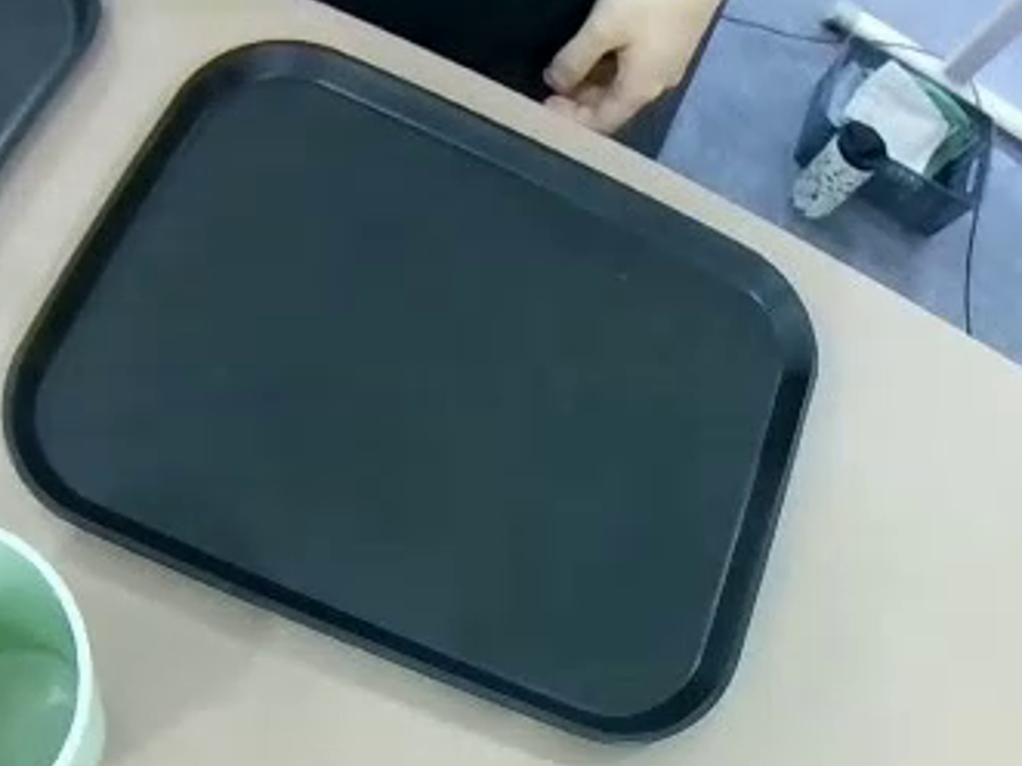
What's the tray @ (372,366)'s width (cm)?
Side to side, the width of the tray @ (372,366) is about 34.6 centimeters.

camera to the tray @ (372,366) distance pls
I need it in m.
Measured from the camera, the tray @ (372,366) is 0.491 meters away.

